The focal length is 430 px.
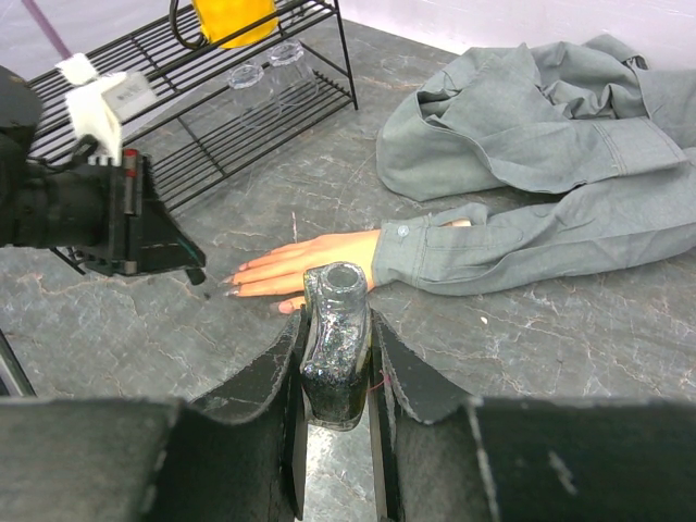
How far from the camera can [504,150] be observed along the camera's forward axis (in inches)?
18.28

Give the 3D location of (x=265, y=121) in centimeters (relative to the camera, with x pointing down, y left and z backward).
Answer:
(-20.5, 11.7, -61.8)

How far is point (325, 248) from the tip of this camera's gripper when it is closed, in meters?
0.29

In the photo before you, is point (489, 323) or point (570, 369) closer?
point (570, 369)

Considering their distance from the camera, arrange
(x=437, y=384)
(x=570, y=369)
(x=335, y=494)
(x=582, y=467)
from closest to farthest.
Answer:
(x=582, y=467) < (x=437, y=384) < (x=335, y=494) < (x=570, y=369)

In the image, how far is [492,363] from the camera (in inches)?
14.86

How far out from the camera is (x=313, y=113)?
60.8 cm

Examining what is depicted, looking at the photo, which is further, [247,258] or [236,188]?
[236,188]

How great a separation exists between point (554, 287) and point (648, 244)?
0.283 feet

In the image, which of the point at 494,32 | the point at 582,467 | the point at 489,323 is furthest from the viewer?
the point at 494,32

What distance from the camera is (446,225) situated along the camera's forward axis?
408 mm

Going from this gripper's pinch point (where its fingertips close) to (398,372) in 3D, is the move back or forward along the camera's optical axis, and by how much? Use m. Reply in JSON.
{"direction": "back", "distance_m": 0.058}

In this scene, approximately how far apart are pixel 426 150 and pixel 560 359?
240 millimetres

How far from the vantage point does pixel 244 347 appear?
16.81 inches

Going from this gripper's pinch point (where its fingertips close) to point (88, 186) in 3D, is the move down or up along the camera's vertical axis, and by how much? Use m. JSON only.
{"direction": "up", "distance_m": 0.076}

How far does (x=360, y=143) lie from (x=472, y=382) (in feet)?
1.12

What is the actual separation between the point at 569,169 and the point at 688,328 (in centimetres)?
18.4

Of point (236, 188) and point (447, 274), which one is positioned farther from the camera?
point (236, 188)

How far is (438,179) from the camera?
47.1cm

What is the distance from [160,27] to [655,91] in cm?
61.3

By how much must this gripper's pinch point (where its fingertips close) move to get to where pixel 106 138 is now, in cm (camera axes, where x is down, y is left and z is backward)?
(-11.1, 17.4, -16.0)

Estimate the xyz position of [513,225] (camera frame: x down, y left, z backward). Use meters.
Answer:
(-0.035, -0.160, -0.405)

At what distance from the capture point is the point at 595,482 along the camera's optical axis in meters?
0.03

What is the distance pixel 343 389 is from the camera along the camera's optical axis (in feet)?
0.35

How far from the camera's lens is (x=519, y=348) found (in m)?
0.38

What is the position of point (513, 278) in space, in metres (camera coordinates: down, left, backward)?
(0.016, -0.158, -0.398)

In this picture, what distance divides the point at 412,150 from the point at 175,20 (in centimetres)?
29.3
